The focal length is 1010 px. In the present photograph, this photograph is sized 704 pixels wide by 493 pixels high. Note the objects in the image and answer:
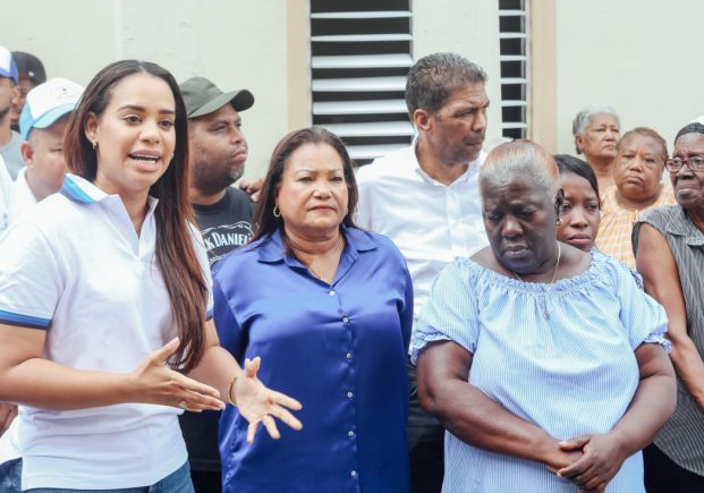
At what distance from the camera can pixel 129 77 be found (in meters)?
2.72

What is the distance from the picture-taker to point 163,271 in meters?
2.70

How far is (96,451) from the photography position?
252 cm

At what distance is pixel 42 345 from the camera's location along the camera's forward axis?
245 cm

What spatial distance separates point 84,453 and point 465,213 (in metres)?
2.04

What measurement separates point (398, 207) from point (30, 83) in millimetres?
3014

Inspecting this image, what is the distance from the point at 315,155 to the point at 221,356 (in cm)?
94

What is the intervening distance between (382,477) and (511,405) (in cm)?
58

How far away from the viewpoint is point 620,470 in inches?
115

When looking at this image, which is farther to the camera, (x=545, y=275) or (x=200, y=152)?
(x=200, y=152)

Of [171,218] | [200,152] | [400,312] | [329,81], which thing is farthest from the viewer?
[329,81]

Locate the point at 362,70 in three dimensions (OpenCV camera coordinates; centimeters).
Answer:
(7, -116, 665)

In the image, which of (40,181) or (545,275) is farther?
(40,181)

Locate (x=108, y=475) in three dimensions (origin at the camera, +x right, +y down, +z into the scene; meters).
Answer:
(-0.61, 0.57, 2.51)

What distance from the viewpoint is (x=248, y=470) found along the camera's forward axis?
327cm

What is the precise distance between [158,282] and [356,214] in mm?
1278

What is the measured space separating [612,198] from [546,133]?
1277mm

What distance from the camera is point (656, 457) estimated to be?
12.3 feet

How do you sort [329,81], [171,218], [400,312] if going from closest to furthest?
[171,218]
[400,312]
[329,81]

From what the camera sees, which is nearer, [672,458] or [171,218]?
[171,218]

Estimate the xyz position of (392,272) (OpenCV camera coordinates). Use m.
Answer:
(0.14, 0.09, 3.49)

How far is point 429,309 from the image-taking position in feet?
10.2

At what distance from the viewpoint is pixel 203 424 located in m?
3.76
